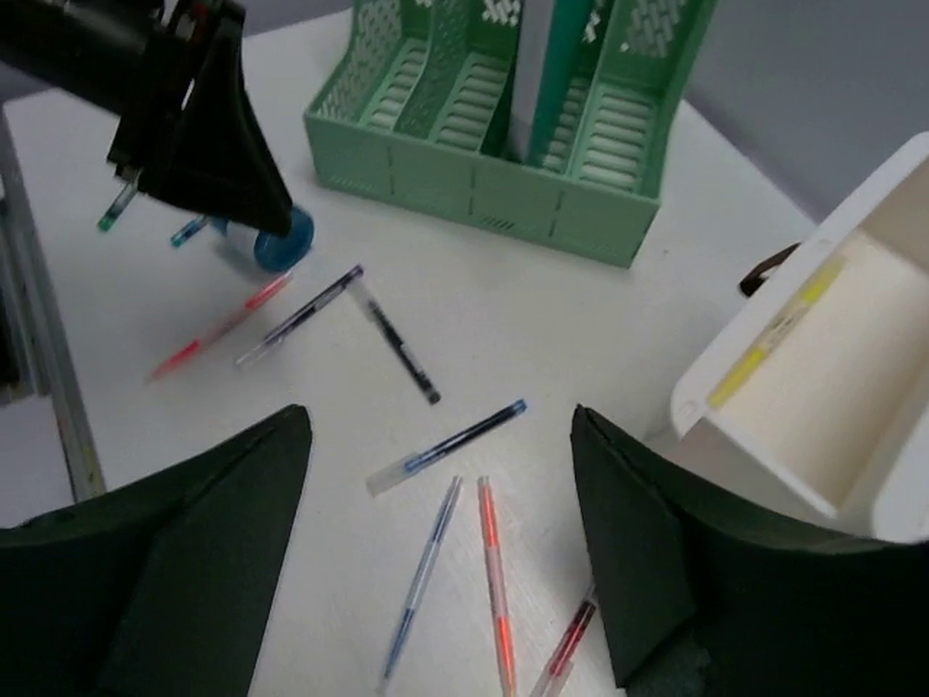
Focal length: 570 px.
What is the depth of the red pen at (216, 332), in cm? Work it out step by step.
Physical span: about 14.8 cm
Edges: (151, 381), (291, 277)
Span in the image = sqrt((291 - 151)^2 + (381 - 277)^2) = 174 px
Distance from the camera = focal length * physical span / span in the image = 570 * 14.8 / 174 = 48.5 cm
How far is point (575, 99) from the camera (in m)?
0.648
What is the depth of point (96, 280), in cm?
51.6
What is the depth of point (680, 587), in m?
0.075
